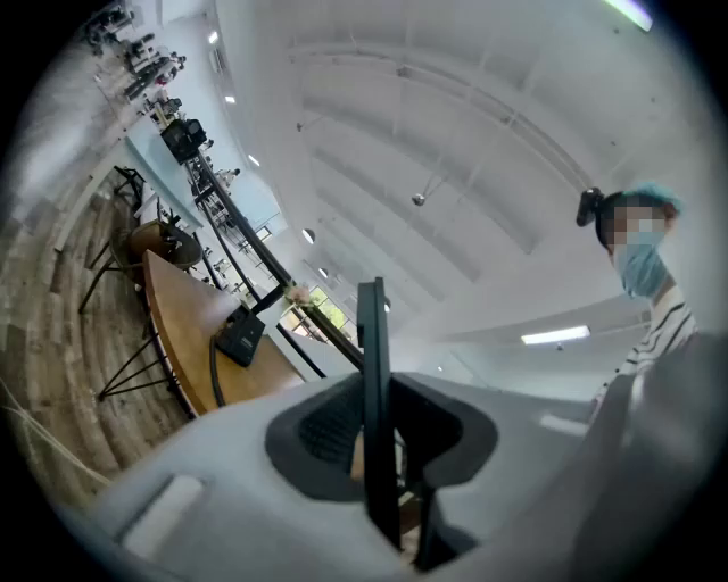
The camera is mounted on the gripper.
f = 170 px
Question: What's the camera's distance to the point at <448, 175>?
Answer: 2.42m

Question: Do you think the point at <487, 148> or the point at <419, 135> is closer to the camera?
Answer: The point at <487, 148>

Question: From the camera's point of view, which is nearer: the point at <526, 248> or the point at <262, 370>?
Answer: The point at <262, 370>

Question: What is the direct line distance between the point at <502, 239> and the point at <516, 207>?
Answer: 0.59m

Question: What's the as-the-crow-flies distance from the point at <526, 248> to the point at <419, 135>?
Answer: 2.57m

